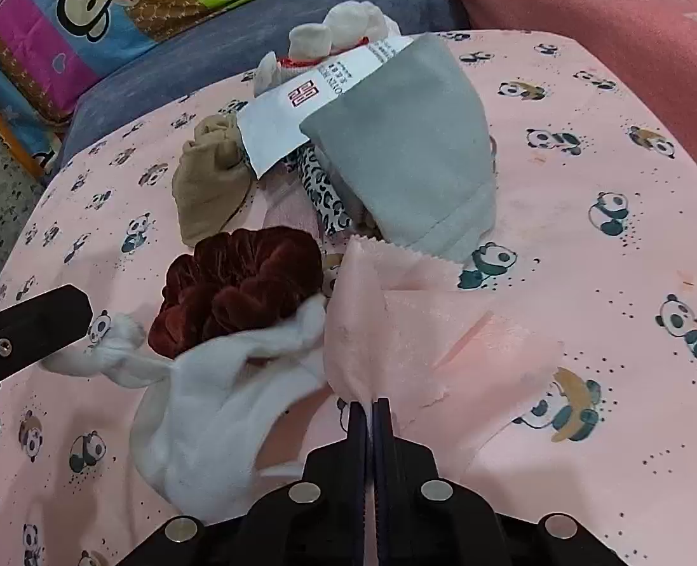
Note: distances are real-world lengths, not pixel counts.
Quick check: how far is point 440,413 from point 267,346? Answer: The straight-line distance between point 440,413 and point 267,346 is 65 millimeters.
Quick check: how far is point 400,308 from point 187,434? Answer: The straight-line distance between point 400,308 and point 187,434 is 88 millimeters.
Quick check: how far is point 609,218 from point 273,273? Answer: The straight-line distance between point 609,218 and point 273,273 is 162 millimeters.
